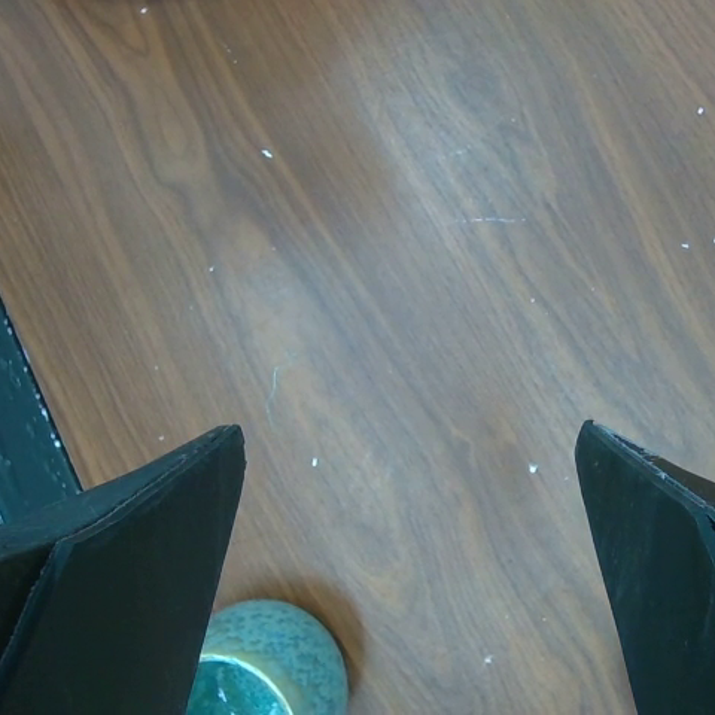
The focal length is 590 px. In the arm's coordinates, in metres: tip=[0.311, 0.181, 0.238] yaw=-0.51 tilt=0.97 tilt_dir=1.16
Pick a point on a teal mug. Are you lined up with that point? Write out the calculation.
Teal mug: pixel (271, 662)
Going straight down, the gripper lands at: (461, 426)
Offset right in the picture ~ -0.096 m
Offset up in the picture ~ -0.122 m
Picture right, in the arm's axes = (cos(yaw), sin(yaw)) = (cos(-0.51), sin(-0.51)) = (0.873, -0.488)
Picture up, in the arm's axes = (-sin(yaw), cos(yaw)) = (0.488, 0.873)
Move = offset right * picture right + offset up * picture up = -0.096 * (0.873, -0.488) + (-0.122) * (0.488, 0.873) = (-0.143, -0.060) m
Target = tip + move = (0.311, 0.181) + (-0.143, -0.060) = (0.168, 0.121) m
Distance to move = sqrt((-0.143)**2 + (-0.060)**2) = 0.155 m
Lined up (within 0.02 m)? 0.155 >= 0.02, so no
